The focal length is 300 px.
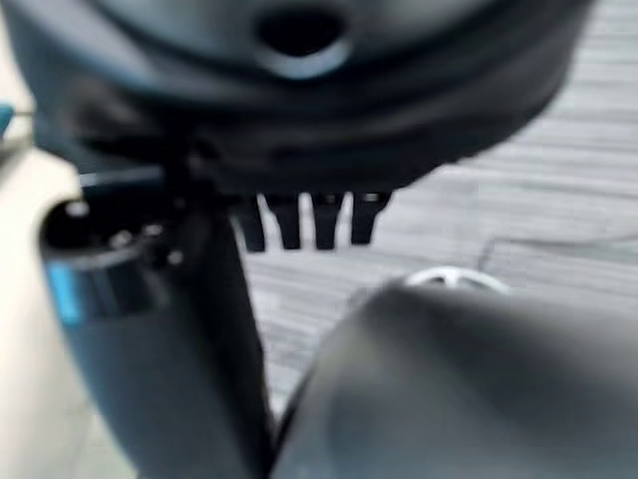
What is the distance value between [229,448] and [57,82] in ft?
0.269

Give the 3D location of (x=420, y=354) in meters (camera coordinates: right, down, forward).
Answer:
(0.027, 0.028, 0.081)

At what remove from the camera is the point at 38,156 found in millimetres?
388

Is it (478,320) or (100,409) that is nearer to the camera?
(100,409)

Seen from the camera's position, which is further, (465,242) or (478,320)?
(465,242)

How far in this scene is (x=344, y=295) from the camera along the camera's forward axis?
70.1 cm

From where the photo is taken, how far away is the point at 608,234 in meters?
0.601

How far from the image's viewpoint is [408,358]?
0.267ft

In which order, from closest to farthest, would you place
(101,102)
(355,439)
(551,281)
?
(101,102), (355,439), (551,281)

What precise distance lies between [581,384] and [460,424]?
0.084ft

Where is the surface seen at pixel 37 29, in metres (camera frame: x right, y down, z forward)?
(-0.040, -0.031, 0.042)

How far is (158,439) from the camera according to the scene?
6.7 centimetres

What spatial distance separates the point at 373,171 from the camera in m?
0.065

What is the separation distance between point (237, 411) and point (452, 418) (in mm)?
48

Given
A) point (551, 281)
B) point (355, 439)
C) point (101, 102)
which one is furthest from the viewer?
point (551, 281)

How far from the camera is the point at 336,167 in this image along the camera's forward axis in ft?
0.206

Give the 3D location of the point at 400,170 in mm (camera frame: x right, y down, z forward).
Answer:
(18, -17, 65)

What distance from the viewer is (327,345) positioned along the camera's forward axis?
108 millimetres

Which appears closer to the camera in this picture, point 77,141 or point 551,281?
point 77,141

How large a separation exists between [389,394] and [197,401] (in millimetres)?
46

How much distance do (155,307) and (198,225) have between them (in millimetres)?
18

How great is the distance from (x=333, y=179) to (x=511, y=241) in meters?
0.705

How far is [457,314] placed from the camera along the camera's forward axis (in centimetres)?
8.7
